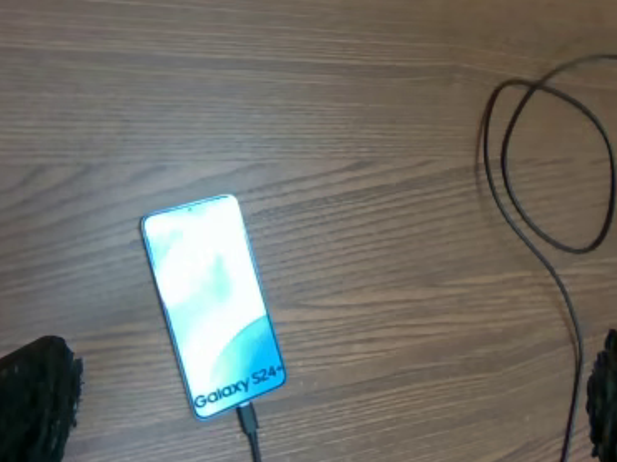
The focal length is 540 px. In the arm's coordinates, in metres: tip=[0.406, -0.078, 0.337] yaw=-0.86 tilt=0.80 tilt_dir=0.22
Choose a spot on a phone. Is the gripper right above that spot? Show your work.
Phone: pixel (227, 344)
Spot straight below the gripper: (137, 316)
Offset right in the picture ~ 0.066 m
Offset up in the picture ~ -0.021 m
Picture right, in the arm's axes = (cos(yaw), sin(yaw)) = (cos(-0.86), sin(-0.86)) = (0.652, -0.758)
Picture up, in the arm's axes = (-sin(yaw), cos(yaw)) = (0.758, 0.652)
Move = offset right * picture right + offset up * picture up = 0.066 * (0.652, -0.758) + (-0.021) * (0.758, 0.652) = (0.027, -0.064) m
Goal = tip + move = (0.406, -0.078) + (0.027, -0.064) = (0.433, -0.142) m
Length of the move = sqrt(0.027**2 + (-0.064)**2) = 0.069 m
Lined up (within 0.02 m)? 0.069 >= 0.02, so no
